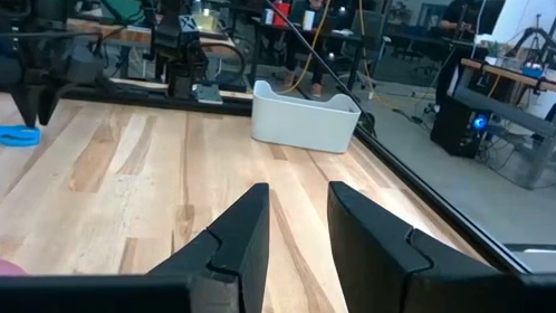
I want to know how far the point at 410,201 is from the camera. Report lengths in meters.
Estimated at 0.543 m.
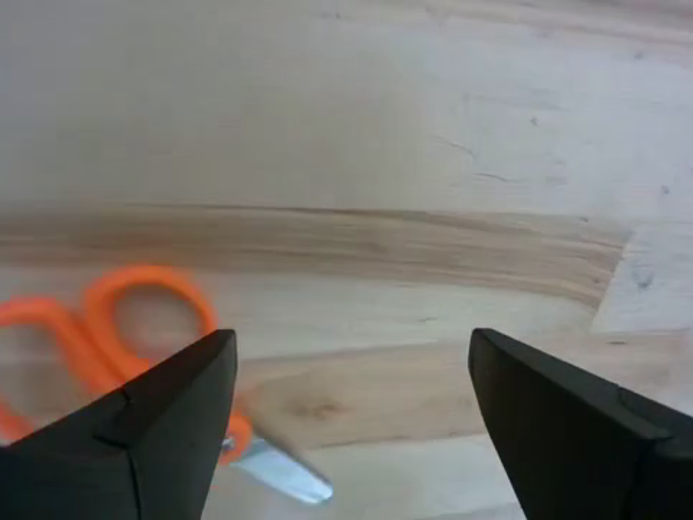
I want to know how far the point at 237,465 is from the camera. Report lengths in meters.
Estimated at 0.154 m.
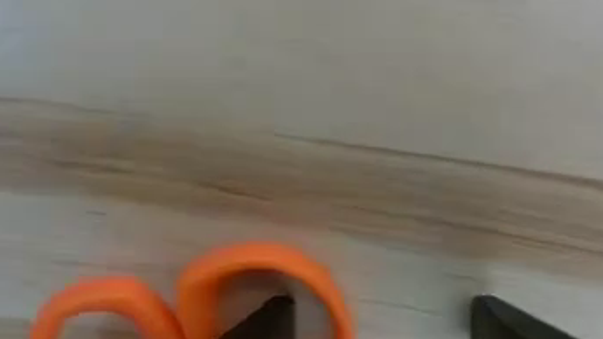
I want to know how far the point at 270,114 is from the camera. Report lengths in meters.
Estimated at 0.094 m.
